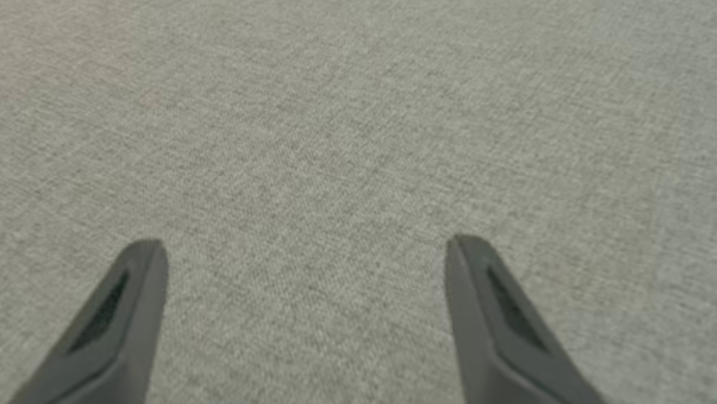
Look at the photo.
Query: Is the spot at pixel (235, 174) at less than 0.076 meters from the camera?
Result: No
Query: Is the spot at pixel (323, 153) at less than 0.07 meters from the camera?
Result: No
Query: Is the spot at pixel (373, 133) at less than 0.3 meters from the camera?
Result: Yes
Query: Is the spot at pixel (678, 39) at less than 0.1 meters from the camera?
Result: No
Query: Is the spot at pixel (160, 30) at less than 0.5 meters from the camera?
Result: Yes
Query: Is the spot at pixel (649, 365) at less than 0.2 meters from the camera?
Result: Yes
